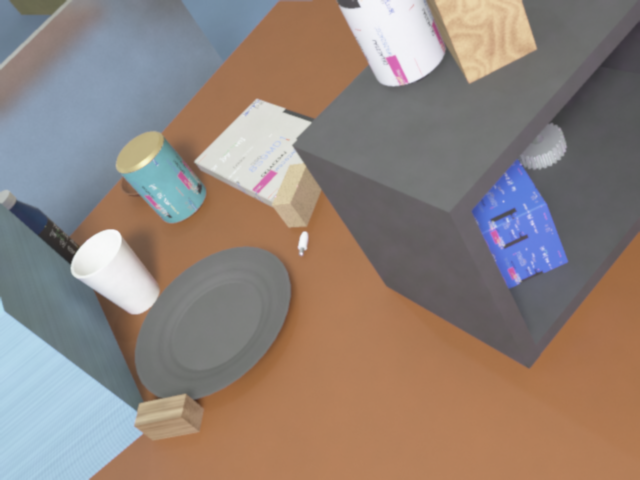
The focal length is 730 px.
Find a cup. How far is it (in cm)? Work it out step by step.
Position in the image: (118, 274)
Edges: (85, 243), (148, 306)
Size in pixels = √((148 − 85)² + (306 − 243)²) = 89 px
Physical size ≈ 10.9 cm
Distance = focal length × physical size / size in pixels = 730 × 10.9 / 89 = 89.4 cm
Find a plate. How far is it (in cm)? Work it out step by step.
Position in the image: (212, 323)
Edges: (147, 388), (277, 258)
Size in pixels = √((277 − 147)² + (388 − 258)²) = 184 px
Physical size ≈ 20.2 cm
Distance = focal length × physical size / size in pixels = 730 × 20.2 / 184 = 80.1 cm
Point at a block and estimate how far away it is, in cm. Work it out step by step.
Position in the image: (169, 417)
Edges: (134, 423), (203, 410)
Size in pixels = √((203 − 134)² + (423 − 410)²) = 70 px
Physical size ≈ 7.0 cm
Distance = focal length × physical size / size in pixels = 730 × 7.0 / 70 = 73.0 cm
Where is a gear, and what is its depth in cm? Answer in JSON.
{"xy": [544, 148], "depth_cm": 72.4}
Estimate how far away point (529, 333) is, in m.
0.597
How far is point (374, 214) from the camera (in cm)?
59.7
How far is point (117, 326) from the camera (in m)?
0.912
